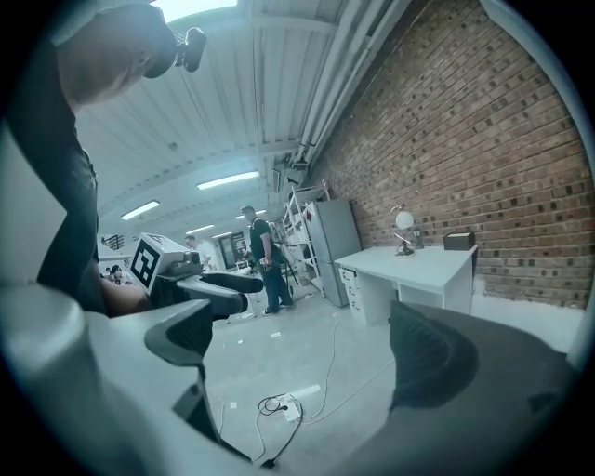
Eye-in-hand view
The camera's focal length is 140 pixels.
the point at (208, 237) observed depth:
3.79 meters
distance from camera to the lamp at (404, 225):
0.87 meters
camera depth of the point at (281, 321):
1.86 meters
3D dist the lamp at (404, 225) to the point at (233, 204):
4.15 meters
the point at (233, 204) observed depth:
3.92 meters
